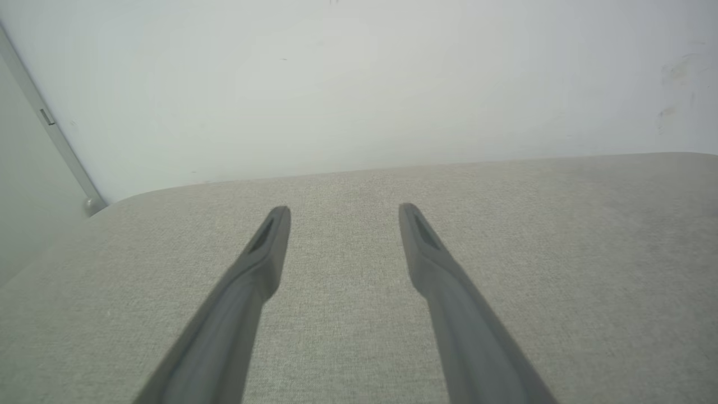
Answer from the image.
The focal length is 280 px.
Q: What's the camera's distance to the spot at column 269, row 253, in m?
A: 0.082 meters
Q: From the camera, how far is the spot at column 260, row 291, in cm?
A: 7.9 centimeters
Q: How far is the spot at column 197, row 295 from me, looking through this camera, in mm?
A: 239 millimeters
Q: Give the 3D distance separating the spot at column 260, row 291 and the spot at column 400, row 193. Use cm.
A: 30.0 centimeters
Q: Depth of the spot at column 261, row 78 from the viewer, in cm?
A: 55.6 centimeters
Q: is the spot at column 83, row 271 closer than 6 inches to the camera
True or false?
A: false
